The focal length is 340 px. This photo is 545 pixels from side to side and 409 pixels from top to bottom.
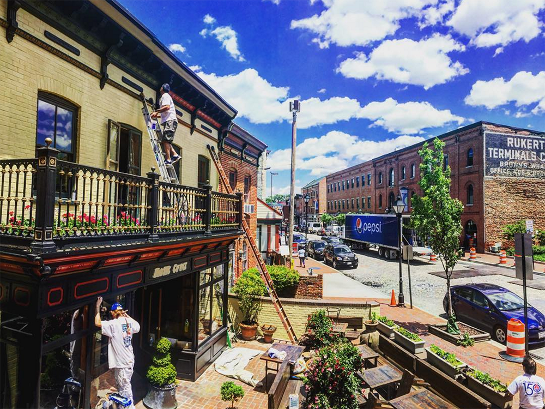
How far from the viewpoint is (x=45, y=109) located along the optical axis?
6301mm

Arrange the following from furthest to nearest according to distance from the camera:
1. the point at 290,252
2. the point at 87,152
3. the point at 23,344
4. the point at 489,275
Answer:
the point at 489,275 > the point at 290,252 > the point at 87,152 > the point at 23,344

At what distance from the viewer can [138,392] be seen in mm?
7738

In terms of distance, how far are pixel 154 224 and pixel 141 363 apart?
4744 millimetres

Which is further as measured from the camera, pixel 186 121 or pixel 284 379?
pixel 186 121

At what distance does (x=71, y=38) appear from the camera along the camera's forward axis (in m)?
6.68

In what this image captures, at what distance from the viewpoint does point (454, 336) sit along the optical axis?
1130 centimetres

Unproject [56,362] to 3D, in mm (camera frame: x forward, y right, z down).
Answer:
(6441, -4128, 3021)

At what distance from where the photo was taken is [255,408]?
290 inches

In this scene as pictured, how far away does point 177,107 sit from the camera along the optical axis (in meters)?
10.5

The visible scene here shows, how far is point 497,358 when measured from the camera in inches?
393

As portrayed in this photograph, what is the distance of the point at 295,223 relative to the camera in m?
74.9

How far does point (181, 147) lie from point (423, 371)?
8.93 metres

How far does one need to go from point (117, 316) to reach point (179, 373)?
141 inches

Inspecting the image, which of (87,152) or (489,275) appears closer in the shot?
(87,152)

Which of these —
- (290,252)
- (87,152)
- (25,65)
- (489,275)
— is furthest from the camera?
(489,275)

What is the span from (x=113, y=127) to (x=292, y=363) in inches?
279

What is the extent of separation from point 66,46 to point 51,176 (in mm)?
3797

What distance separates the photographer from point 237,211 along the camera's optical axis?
1050 cm

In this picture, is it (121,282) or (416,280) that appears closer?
(121,282)

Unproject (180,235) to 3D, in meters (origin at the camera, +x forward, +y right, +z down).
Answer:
(7.07, -1.93, 0.66)

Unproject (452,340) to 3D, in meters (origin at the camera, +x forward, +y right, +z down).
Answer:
(11.23, 6.01, 4.52)

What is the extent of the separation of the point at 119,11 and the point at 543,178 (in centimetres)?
4243
